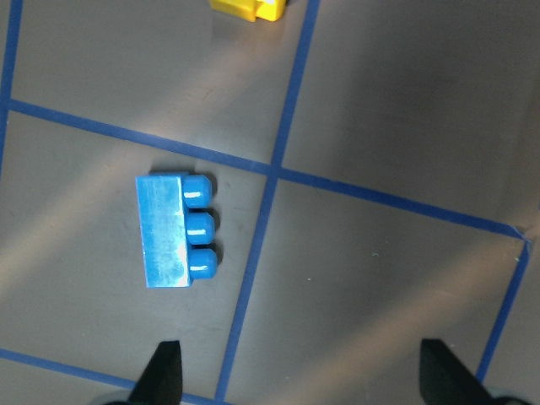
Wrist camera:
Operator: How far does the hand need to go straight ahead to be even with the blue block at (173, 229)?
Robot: Approximately 162 millimeters.
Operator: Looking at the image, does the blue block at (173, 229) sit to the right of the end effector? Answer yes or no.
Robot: No
